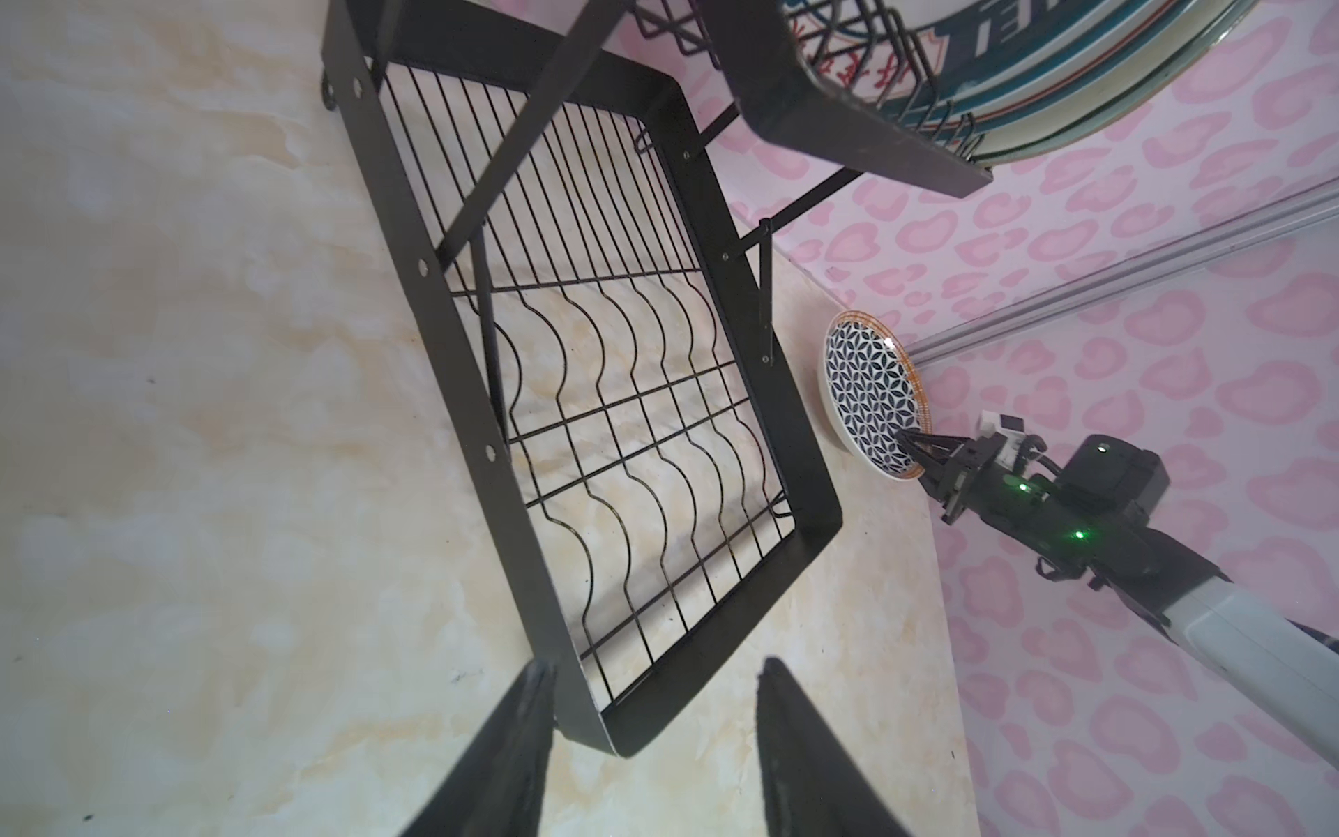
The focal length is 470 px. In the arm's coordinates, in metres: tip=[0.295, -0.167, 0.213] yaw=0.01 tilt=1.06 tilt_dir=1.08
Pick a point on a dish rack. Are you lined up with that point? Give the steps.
Dish rack: at (639, 446)
Going straight down, the gripper lands at: (393, 651)
Error right in the picture ≈ 0.141 m
Error up in the picture ≈ 0.131 m
Picture right, in the arm's axes = (cos(yaw), sin(yaw)) = (cos(0.01), sin(0.01)) = (1.000, 0.010)
Picture up, in the arm's axes = (-sin(yaw), cos(yaw)) = (-0.010, 1.000)
Move = error right * picture right + error up * picture up = 0.141 * (1.000, 0.010) + 0.131 * (-0.010, 1.000) = (0.140, 0.132) m
New position = tip + move = (0.295, -0.167) + (0.140, 0.132) = (0.435, -0.035) m
Distance to move = sqrt(0.140^2 + 0.132^2) = 0.192 m
Lined up (within 0.02 m)? 0.192 >= 0.02, so no
